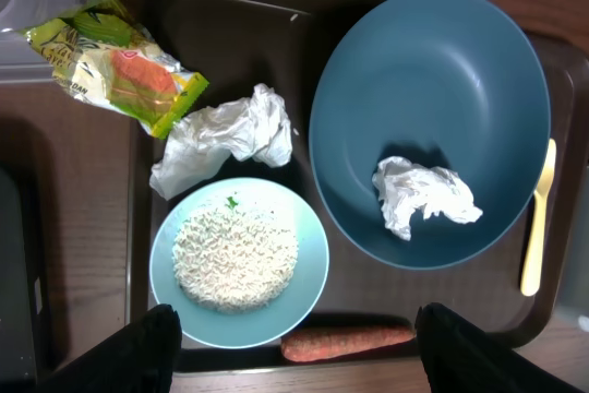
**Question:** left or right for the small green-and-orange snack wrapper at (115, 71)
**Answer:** left

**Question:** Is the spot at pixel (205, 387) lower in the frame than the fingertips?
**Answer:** yes

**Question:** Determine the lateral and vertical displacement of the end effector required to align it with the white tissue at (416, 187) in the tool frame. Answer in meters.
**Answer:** 0.093 m to the right, 0.042 m down

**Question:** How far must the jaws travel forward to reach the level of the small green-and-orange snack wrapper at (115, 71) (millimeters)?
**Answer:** 144 mm

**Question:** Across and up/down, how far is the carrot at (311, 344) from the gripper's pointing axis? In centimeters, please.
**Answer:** 1.3 cm to the right, 16.1 cm down

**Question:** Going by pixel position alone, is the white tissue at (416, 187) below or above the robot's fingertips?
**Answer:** above

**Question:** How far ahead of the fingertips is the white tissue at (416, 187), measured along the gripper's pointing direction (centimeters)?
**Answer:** 18.1 cm

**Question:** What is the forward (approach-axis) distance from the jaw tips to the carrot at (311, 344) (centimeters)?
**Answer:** 13.4 cm

